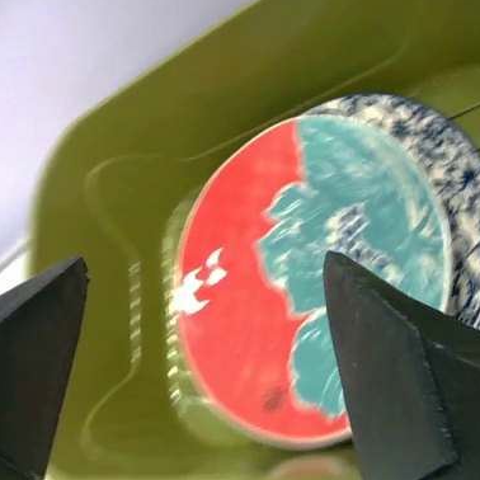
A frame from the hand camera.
(1) Locate the olive-green plastic bin and estimate the distance from the camera (centimetres).
Solution: column 107, row 212, 45 cm
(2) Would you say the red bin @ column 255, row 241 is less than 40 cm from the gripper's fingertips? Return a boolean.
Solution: I can't spot any red bin.
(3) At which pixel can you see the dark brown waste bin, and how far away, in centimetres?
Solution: The camera can't see the dark brown waste bin from here.
